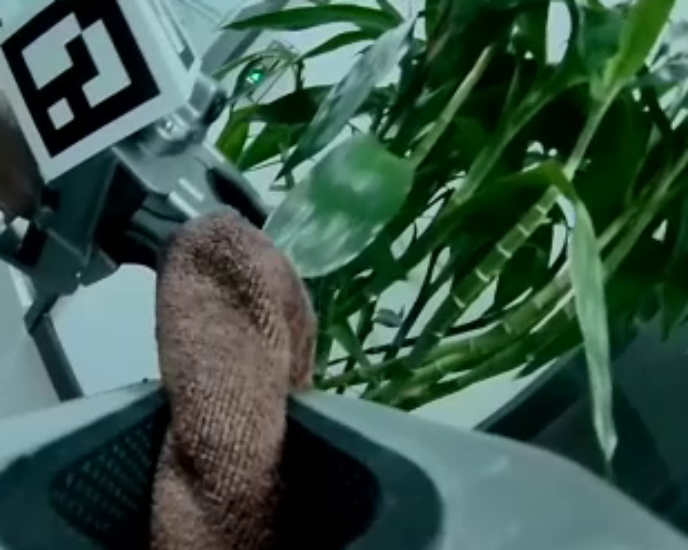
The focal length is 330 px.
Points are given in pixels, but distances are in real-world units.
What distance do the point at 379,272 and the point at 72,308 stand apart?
1301 millimetres

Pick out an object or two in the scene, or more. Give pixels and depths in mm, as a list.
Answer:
- cloth (214, 397): 72 mm

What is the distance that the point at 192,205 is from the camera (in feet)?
0.402

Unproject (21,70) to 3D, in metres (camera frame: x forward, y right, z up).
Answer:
(0.066, -0.107, 0.070)

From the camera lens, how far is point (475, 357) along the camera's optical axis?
1.102 ft

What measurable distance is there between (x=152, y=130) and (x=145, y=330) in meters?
1.021

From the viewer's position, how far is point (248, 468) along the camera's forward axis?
7.4 cm

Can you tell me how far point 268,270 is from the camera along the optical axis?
0.093 metres

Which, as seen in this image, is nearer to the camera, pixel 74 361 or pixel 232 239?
pixel 232 239

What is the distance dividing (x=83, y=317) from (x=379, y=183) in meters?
1.297

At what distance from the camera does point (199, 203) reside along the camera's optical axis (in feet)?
0.420

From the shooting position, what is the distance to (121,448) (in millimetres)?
63

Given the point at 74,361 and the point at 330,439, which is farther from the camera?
the point at 74,361

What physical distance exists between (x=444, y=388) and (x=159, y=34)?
0.392 meters

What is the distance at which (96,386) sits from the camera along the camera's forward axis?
101.2cm

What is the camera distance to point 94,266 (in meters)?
0.136

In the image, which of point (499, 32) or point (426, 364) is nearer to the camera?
point (499, 32)

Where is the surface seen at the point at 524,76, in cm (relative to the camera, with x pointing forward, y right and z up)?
(26.0, 16.4, 15.6)
